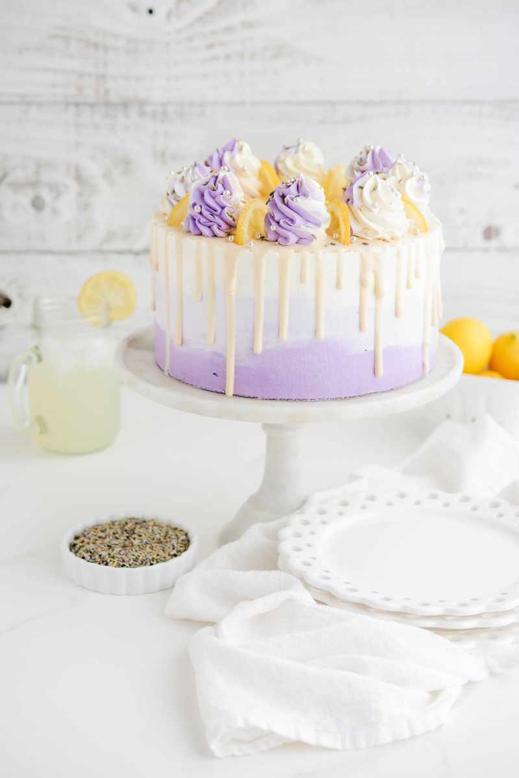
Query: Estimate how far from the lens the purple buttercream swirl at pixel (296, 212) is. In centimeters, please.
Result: Looks like 90.8 cm.
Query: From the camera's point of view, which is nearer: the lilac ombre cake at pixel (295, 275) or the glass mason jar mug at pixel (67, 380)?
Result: Pretty sure it's the lilac ombre cake.
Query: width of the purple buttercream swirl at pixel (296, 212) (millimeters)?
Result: 45 mm wide.
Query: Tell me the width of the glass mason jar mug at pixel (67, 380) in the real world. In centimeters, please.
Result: Just about 10.1 cm.
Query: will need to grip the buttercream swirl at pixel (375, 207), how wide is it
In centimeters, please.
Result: About 5.0 cm across.
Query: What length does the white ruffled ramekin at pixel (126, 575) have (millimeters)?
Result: Looks like 96 mm.
